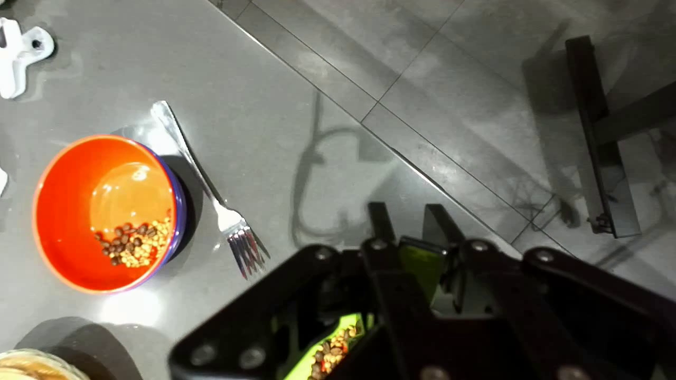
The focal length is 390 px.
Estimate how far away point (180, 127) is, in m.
0.39
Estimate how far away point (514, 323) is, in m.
0.09
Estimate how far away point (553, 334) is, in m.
0.08
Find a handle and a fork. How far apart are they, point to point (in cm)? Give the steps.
Handle: at (160, 111), depth ≈ 39.3 cm
Fork: at (247, 248), depth ≈ 36.5 cm
Offset in the image plane ≈ 16.5 cm
Depth offset = 39.3 − 36.5 = 2.8 cm
Total distance = √(offset in the image plane² + depth offset²) = √(16.5² + 2.8²) = 16.7 cm
